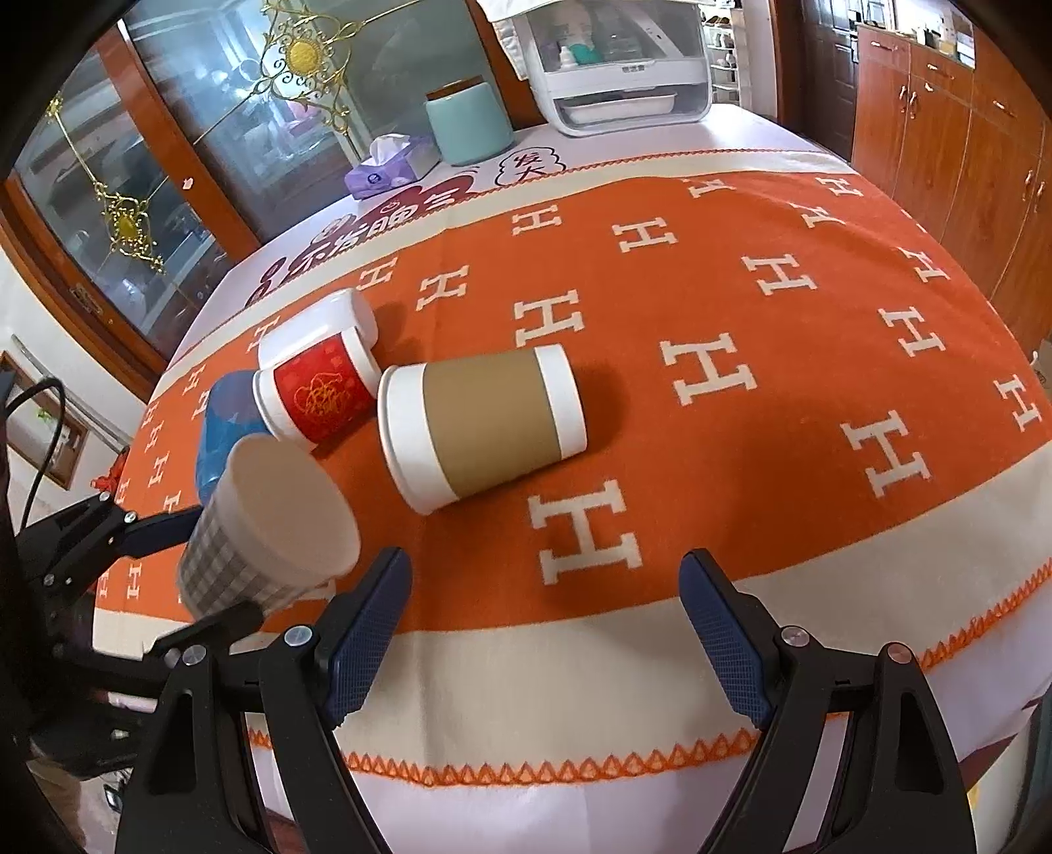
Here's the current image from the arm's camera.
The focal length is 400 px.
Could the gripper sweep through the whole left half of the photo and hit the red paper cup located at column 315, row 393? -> yes
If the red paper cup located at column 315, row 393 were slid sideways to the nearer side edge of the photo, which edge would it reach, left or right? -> left
